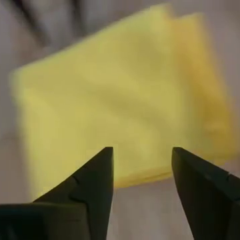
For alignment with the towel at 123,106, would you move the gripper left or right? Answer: left
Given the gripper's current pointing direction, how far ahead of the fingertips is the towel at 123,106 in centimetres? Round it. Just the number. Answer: 10
